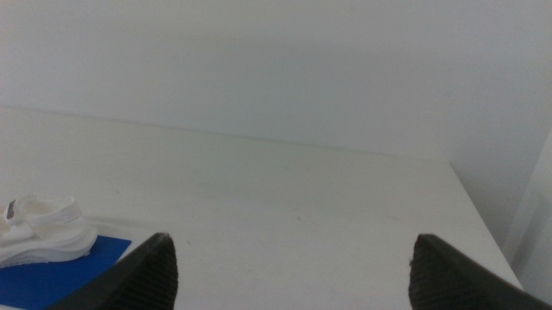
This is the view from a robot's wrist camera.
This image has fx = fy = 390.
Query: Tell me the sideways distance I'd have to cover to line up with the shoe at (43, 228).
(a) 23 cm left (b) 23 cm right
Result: (a)
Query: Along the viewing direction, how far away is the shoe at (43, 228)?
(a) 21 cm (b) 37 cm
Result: (b)
